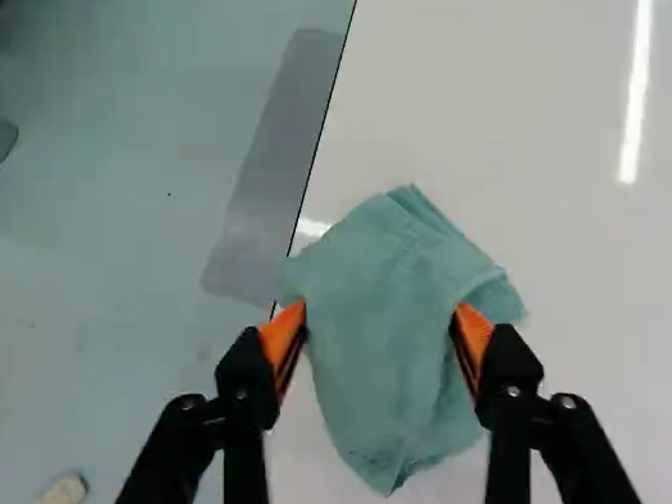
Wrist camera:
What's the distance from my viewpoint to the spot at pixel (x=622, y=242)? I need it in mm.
about 240 millimetres
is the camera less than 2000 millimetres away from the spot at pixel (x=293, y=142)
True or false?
true
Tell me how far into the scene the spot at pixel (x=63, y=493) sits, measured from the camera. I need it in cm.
about 110.2 centimetres
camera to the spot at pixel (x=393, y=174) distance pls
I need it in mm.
about 296 millimetres
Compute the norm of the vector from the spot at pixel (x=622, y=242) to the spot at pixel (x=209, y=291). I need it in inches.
about 46.3 inches
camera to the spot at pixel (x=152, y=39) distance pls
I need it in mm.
about 1482 millimetres
